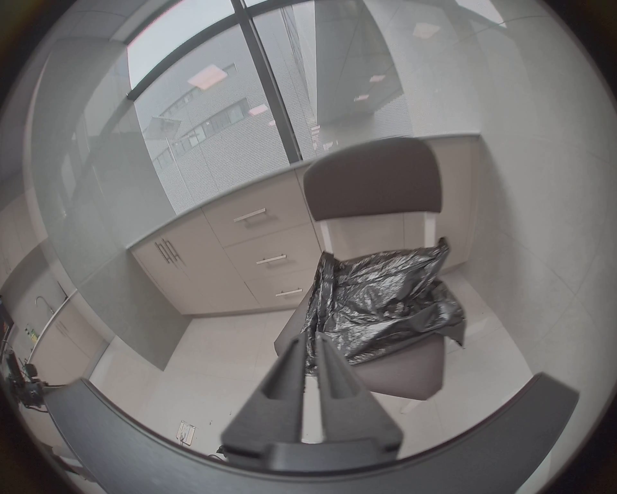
What's the length of the vector from the point at column 422, row 361 to the point at column 263, row 263? Give it in m. Round it. Return JSON.

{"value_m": 0.71}

What's the length of the vector from the point at column 204, row 289 to the point at column 410, row 325? Give it in m. Round it. Return JSON.

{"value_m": 1.07}

What's the length of the vector from the point at column 181, row 350 to the point at column 311, row 179? Give it in m. Round it. Return JSON.

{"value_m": 1.42}

Tell me which of the point at column 204, row 289 and the point at column 311, row 179 sits nearer to the lens. Return JSON.

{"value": "point at column 311, row 179"}

closer one? the point at column 368, row 318 / the point at column 263, row 263
Return JSON.

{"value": "point at column 368, row 318"}

Need depth of the point at column 410, row 325 from the camera. Give it in m. Round it. Return JSON.

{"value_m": 0.26}

Could you estimate how far the point at column 181, row 350 is from the camera? Give it in m. Round it. Return JSON.

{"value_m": 0.92}

